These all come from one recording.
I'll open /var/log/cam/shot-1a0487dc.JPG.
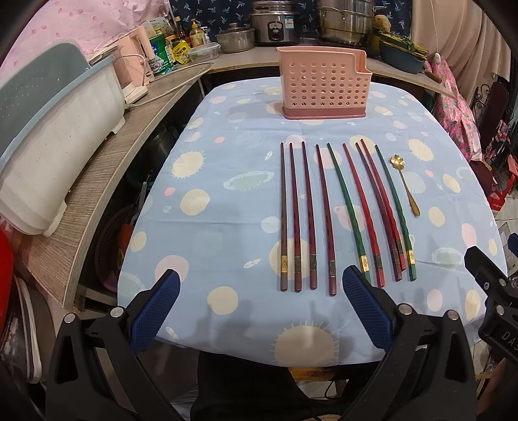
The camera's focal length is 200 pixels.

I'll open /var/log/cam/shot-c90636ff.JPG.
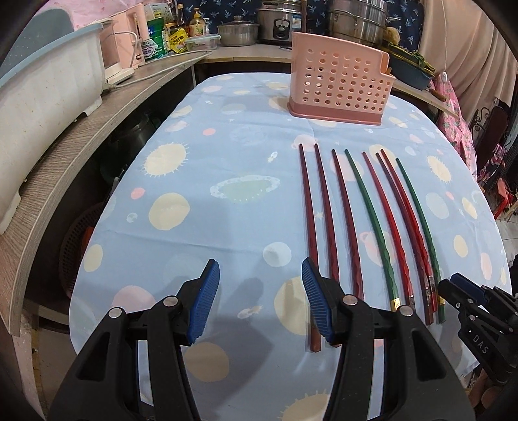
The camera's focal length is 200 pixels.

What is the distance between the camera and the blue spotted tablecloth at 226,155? 245 millimeters
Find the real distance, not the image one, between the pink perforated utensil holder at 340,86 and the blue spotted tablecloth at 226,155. 217 millimeters
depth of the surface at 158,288 149 millimeters
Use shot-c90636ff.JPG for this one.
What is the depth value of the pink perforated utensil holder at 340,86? 259 millimeters
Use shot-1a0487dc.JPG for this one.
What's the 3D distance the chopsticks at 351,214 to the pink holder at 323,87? 247 millimeters
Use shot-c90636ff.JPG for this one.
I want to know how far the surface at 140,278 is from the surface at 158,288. 22 millimeters
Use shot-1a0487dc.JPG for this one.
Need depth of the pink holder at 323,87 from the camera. 311 millimeters
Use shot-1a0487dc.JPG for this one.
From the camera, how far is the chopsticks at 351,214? 239 millimeters
